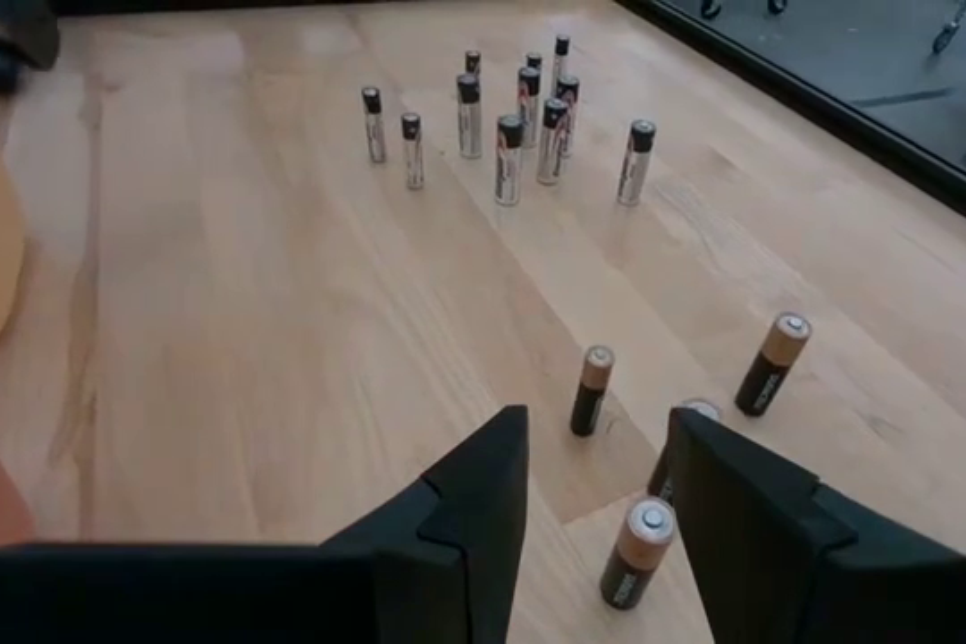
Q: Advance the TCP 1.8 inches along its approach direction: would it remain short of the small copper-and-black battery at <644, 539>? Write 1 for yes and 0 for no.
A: 0
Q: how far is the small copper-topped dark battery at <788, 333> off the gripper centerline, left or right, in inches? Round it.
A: Right: 3 inches.
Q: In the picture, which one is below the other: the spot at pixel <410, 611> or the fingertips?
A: The spot at pixel <410, 611>.
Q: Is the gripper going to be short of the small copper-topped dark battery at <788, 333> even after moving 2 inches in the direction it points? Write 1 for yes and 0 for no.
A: 1
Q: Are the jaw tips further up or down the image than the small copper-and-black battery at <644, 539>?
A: Up.
